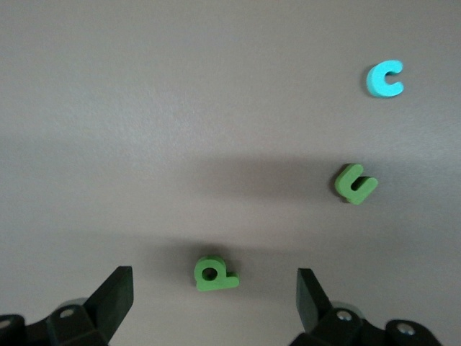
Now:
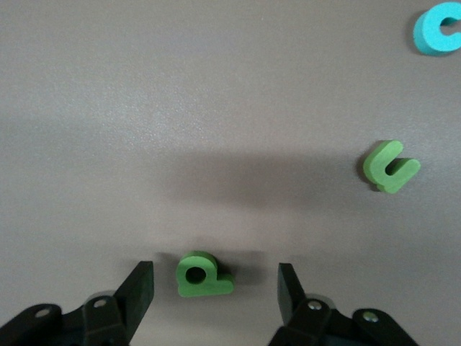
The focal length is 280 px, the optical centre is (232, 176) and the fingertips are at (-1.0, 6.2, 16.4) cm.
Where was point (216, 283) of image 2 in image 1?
[225, 280]
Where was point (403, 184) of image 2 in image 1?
[366, 197]
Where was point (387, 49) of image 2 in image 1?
[347, 92]
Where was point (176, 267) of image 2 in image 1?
[193, 267]
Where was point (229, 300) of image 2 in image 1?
[236, 291]
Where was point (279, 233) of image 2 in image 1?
[272, 234]
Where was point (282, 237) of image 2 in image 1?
[274, 237]
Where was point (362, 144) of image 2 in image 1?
[333, 167]
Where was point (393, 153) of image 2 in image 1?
[356, 173]
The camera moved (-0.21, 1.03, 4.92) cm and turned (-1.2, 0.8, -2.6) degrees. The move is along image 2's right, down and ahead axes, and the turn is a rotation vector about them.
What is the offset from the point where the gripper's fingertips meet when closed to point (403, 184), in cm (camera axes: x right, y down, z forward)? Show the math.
Match in image 1: (366, 197)
Lens distortion: small
Corrected for the turn = (366, 197) rotated by (1.2, -0.8, 2.6) degrees = (360, 197)
Shift in x = 360 - 403 = -43 px
Pixels from centre = 360 - 232 = 128 px
Depth = (focal length · move right - pixels from centre · move ahead) / shift = (280 · (-0.21) - 128 · 4.92) / (-43) = (-58.8 - 629.76) / (-43) = -688.56 / (-43) = 16.0 cm
Right of the camera = (x - centre x) · depth / focal length = (403 - 232) · 16.0 / 280 = 9.8 cm
Down from the camera = (y - centre y) · depth / focal length = (184 - 176) · 16.0 / 280 = 0.5 cm
Offset = (right, down, depth) - fingertips = (9.8, 0.5, 16.0) - (-1.0, 6.2, 16.4) = (10.8, -5.7, -0.4) cm
Between the fingers? no
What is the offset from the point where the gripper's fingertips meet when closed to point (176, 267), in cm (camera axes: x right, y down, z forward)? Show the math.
Match in image 1: (193, 267)
Lens distortion: small
Corrected for the turn = (193, 267) rotated by (1.2, -0.8, 2.6) degrees = (185, 259)
Shift in x = 185 - 176 = 9 px, too small to triangulate
Depth by eye ≈ 15.8 cm
Right of the camera = (x - centre x) · depth / focal length = (176 - 232) · 15.8 / 280 = -3.2 cm
Down from the camera = (y - centre y) · depth / focal length = (267 - 176) · 15.8 / 280 = 5.1 cm
Offset = (right, down, depth) - fingertips = (-3.2, 5.1, 15.8) - (-1.0, 6.2, 16.4) = (-2.2, -1.1, -0.6) cm
Between the fingers? maybe
